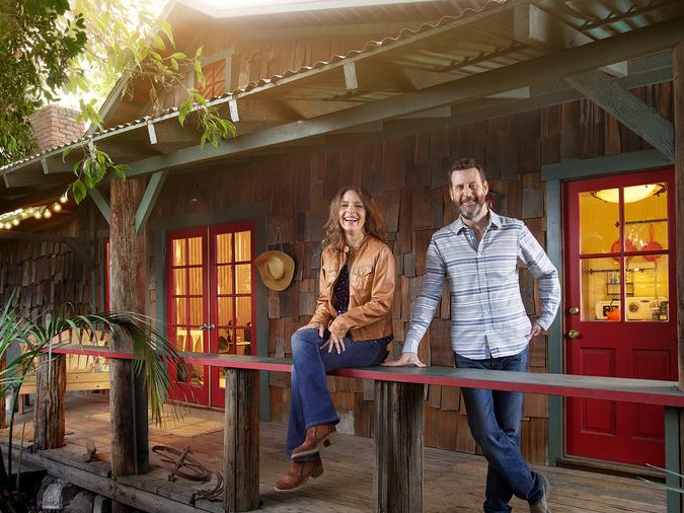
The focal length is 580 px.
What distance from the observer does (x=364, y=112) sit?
126 inches

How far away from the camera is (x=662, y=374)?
11.5ft

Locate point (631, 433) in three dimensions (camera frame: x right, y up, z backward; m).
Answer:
(1.82, -1.11, -3.61)

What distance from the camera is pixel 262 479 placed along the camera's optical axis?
3679 millimetres

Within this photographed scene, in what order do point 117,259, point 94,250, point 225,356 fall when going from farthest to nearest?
point 94,250 → point 117,259 → point 225,356

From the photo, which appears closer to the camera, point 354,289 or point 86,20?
point 354,289

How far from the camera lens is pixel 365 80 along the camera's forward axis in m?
2.83

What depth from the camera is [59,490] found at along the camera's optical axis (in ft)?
14.0

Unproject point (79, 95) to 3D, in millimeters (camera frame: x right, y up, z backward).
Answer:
(-1576, 964, -3500)

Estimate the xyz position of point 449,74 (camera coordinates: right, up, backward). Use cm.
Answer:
(51, 86, -275)

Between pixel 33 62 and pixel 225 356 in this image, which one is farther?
pixel 33 62

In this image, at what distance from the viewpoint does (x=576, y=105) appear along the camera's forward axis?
3789 mm

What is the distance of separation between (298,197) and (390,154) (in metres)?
1.03

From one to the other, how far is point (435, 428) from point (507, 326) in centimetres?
206

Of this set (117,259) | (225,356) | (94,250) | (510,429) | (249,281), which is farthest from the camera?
(94,250)

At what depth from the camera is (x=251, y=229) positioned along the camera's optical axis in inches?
223

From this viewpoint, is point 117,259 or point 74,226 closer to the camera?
point 117,259

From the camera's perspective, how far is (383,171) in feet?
15.5

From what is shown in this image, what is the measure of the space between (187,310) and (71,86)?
3170mm

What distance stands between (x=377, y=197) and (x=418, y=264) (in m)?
0.67

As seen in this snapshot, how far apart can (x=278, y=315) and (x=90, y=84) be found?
3.46 m

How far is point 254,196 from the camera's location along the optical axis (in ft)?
18.5

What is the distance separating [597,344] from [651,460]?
0.76 m
